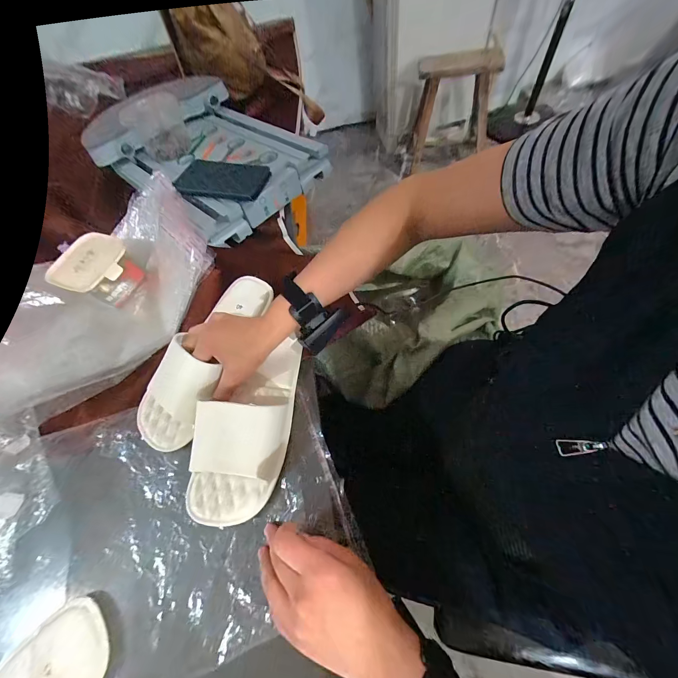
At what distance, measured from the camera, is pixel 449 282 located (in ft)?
2.578

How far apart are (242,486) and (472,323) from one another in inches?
20.04

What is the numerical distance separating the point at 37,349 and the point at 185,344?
0.276 m

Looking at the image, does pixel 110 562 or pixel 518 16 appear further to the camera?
pixel 518 16

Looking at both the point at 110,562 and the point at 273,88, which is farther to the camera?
the point at 273,88

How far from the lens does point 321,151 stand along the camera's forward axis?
58.6cm

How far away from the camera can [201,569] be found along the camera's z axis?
31.3cm

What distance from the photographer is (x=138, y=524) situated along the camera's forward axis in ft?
1.133

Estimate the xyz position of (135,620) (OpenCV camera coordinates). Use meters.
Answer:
(-0.209, 0.290, 0.301)

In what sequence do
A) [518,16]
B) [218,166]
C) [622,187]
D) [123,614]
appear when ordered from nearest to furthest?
[622,187]
[123,614]
[218,166]
[518,16]

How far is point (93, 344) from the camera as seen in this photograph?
0.462 m

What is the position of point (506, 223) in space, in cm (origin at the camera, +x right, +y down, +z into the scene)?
(16.8, -11.6, 29.4)

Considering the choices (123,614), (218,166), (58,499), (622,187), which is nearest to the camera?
(622,187)

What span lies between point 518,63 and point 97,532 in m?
2.825

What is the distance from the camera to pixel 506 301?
2.102 feet

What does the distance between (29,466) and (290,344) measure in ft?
1.225

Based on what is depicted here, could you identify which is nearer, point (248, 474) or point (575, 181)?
point (575, 181)

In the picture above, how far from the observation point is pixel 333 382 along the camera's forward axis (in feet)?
1.796

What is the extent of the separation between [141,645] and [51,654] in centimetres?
9.0

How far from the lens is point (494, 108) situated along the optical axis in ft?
7.074

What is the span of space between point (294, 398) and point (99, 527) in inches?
10.70

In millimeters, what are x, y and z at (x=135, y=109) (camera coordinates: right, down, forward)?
(-399, -450, 575)

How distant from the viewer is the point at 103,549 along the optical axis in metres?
0.334
